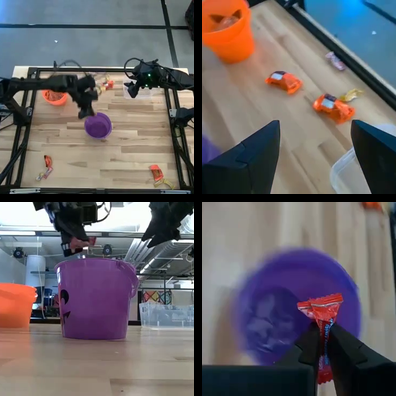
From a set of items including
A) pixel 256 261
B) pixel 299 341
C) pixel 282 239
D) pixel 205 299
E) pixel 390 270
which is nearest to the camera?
pixel 299 341

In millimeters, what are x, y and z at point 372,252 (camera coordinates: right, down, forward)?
(183, -115, 422)

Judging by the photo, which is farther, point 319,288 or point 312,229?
point 312,229

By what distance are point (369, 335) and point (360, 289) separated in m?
0.10

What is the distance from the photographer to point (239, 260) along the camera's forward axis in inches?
10.93

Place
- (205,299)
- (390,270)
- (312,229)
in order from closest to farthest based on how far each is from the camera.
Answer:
(205,299) < (312,229) < (390,270)

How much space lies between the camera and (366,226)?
1.397ft

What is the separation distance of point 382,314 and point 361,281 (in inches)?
3.71

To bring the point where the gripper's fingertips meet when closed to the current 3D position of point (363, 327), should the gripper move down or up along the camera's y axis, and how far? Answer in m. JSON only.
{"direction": "down", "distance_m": 0.041}

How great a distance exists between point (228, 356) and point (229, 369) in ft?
0.79

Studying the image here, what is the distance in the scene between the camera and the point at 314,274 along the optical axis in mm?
235

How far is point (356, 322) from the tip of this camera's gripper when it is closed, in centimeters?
12.3

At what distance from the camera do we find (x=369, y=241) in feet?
1.39

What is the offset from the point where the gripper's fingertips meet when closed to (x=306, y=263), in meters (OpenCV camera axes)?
(-0.007, -0.064, 0.107)

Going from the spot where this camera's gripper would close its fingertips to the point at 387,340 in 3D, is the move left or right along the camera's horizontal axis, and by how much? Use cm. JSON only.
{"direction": "right", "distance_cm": 18.9}

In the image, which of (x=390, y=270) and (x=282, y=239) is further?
(x=390, y=270)

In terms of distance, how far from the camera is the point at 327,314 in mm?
102

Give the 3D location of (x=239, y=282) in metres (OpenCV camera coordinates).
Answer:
(-0.090, -0.025, 0.273)

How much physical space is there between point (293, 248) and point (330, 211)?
0.14 meters

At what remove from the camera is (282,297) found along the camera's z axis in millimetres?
282

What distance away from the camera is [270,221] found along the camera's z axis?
313 millimetres

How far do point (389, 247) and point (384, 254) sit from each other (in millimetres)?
36

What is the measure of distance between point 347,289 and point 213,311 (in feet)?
0.62

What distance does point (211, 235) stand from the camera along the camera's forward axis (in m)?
0.27

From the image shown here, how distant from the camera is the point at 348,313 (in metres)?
0.23

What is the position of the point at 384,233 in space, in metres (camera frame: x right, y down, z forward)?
(0.230, -0.177, 0.456)

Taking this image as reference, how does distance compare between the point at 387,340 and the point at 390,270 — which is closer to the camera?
the point at 387,340
